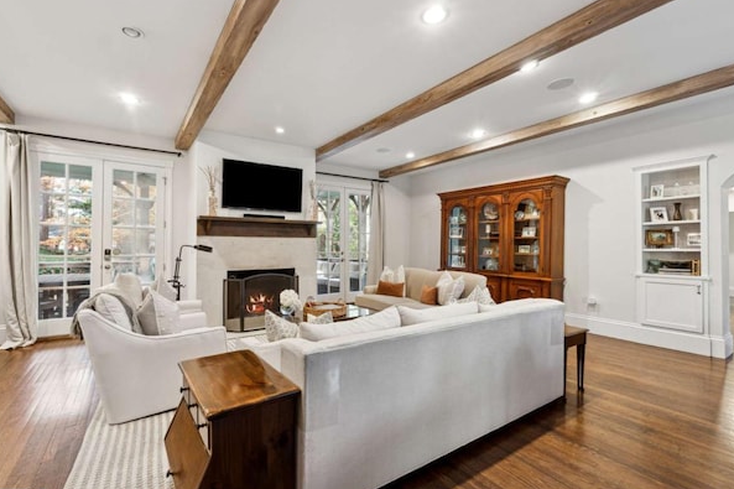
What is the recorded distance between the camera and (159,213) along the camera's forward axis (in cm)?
495

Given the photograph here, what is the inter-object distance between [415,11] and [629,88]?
2.58m

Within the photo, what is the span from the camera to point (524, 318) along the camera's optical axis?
2388 mm

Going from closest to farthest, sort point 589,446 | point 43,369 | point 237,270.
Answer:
point 589,446 < point 43,369 < point 237,270

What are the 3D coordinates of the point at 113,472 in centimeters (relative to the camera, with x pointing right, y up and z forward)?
(-134, -120, 181)

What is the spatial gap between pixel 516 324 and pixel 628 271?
126 inches

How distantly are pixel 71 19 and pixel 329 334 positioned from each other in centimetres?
278

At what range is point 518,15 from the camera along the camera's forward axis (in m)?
2.38

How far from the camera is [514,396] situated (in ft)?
7.63

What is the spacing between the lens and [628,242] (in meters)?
4.52

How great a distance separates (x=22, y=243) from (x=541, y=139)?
6802 millimetres

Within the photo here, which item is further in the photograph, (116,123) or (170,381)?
(116,123)

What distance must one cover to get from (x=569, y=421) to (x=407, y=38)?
9.71ft

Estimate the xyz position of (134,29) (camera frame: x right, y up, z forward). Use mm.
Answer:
(-1646, 1521, 2503)

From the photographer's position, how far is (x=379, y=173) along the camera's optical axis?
7.29m

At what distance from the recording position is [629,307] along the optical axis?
4.50 m

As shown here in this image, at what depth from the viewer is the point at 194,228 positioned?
4621mm

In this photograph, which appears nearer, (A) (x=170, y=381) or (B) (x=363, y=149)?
(A) (x=170, y=381)

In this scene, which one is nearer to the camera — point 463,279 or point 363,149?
point 463,279

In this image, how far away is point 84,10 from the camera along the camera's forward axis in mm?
2313

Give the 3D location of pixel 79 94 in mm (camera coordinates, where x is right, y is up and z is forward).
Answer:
(-2927, 1523, 3584)

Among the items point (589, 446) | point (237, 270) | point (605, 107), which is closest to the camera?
point (589, 446)

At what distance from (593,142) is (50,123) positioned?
6.97 metres
